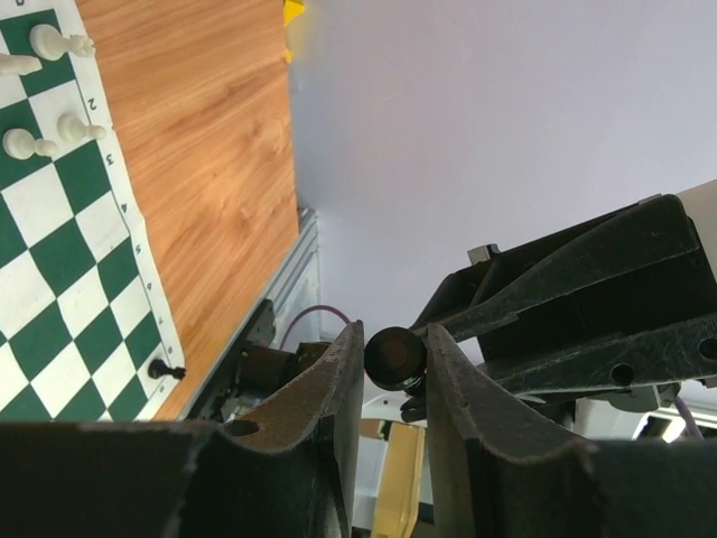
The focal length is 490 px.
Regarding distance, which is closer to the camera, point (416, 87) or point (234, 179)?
point (234, 179)

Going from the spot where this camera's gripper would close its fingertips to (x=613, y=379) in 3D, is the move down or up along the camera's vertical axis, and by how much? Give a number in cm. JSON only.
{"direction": "down", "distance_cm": 2.2}

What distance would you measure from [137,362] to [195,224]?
0.133 m

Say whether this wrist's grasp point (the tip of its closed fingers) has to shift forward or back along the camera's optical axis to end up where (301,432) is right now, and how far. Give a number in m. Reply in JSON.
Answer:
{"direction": "back", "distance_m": 0.078}

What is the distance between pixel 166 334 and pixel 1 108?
0.229 m

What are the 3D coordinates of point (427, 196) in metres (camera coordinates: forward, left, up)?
(0.753, -0.108, 0.113)

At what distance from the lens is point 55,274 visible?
31.3cm

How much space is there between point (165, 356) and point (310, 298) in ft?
1.408

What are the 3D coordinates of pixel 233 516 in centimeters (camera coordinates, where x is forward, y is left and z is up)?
(3.7, 0.9, -1.9)

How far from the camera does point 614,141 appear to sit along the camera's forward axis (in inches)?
24.91

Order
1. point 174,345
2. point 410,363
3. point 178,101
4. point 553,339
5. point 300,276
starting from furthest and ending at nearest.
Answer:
point 300,276, point 174,345, point 178,101, point 553,339, point 410,363

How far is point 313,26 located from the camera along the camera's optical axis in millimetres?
649

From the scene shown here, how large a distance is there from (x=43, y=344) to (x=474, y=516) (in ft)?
1.084

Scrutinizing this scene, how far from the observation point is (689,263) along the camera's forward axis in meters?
0.173

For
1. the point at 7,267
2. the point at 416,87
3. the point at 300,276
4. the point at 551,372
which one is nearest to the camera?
the point at 551,372

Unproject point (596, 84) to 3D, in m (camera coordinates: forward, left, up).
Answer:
(0.597, -0.305, 0.237)

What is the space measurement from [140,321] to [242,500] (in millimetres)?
402

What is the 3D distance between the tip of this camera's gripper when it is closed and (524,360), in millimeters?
62

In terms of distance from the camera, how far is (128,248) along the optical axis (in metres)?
0.375

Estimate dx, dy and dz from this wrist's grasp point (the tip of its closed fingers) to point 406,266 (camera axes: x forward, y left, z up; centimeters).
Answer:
(69.4, -7.2, 2.4)

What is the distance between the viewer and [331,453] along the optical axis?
62 millimetres

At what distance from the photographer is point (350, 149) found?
740mm

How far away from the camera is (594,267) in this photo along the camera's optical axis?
0.173 meters

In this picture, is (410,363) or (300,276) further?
(300,276)

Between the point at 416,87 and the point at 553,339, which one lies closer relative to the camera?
the point at 553,339

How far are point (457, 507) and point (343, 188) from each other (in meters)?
0.737

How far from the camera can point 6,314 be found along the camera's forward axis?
0.286 meters
